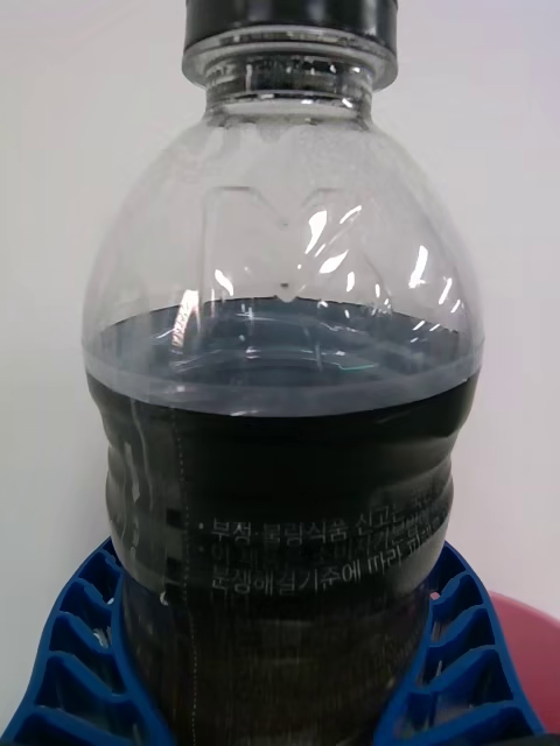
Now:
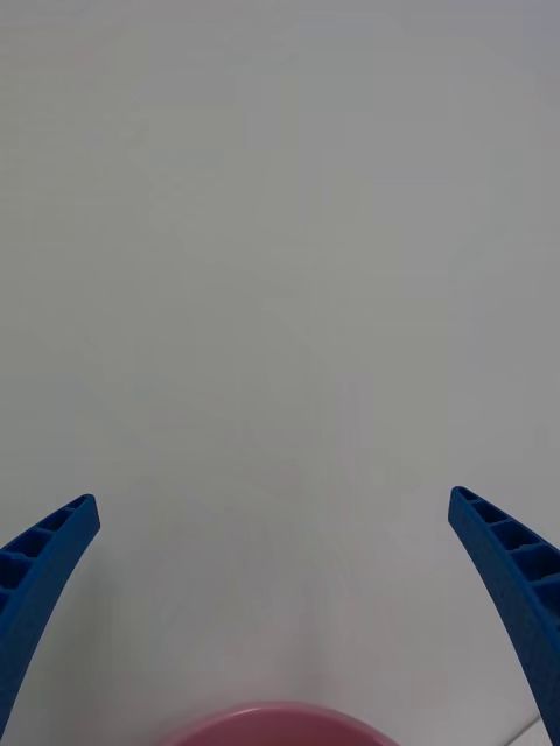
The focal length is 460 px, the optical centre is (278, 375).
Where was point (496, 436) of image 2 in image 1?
out of view
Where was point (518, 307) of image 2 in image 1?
out of view
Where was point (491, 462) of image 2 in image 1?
out of view
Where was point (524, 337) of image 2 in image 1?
out of view
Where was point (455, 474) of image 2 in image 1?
out of view
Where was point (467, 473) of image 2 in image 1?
out of view
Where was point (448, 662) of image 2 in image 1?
out of view
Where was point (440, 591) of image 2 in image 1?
out of view
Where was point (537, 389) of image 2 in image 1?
out of view
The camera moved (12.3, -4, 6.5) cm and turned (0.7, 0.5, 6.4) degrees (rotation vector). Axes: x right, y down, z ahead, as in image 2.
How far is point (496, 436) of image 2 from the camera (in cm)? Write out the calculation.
Match in image 1: out of view, so can't triangulate
Depth by eye ≈ 27.6 cm
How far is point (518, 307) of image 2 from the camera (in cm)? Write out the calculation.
Match in image 1: out of view, so can't triangulate
Depth by eye ≈ 27.2 cm
